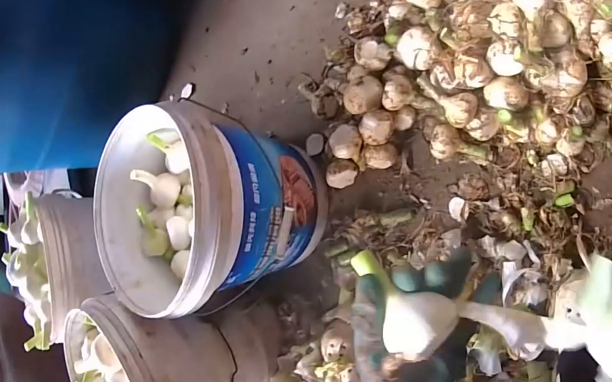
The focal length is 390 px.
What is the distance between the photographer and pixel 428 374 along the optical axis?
0.880 feet

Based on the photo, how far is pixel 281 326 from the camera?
0.700 meters

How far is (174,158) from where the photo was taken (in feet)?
1.972

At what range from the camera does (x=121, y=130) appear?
0.532 m

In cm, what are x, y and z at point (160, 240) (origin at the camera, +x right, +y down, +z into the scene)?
(-24.4, 7.3, 60.6)

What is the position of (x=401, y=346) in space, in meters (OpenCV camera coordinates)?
(0.065, 0.109, 0.249)

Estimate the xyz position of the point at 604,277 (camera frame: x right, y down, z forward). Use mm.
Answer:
(174, 47, 174)

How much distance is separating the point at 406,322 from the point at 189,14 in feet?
3.233

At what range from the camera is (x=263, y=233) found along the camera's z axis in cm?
52.3

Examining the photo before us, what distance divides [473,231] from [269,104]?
45.8 cm

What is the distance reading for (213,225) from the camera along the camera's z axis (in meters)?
0.426

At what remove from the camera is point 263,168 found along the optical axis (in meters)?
0.525

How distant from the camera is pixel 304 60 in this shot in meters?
0.713

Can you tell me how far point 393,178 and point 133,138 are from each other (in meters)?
0.419

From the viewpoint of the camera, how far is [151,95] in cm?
100.9

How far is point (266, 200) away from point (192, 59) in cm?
57.6
